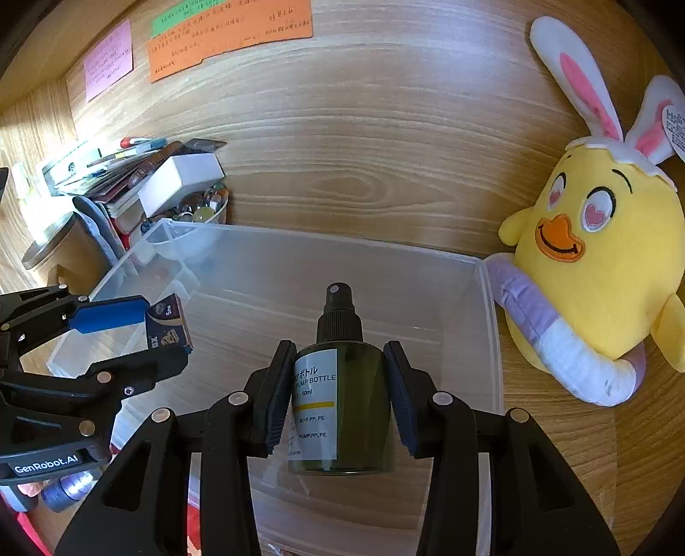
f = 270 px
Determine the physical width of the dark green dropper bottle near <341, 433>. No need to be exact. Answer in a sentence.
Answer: To grasp the dark green dropper bottle near <341, 433>, the gripper must open about 3 cm.
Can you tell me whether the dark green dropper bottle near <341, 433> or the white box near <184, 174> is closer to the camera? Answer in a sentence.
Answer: Weighing the dark green dropper bottle near <341, 433> against the white box near <184, 174> for camera distance, the nearer is the dark green dropper bottle.
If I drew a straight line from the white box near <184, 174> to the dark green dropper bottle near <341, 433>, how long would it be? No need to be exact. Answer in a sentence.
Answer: From the white box near <184, 174> to the dark green dropper bottle near <341, 433> it is 25 cm.
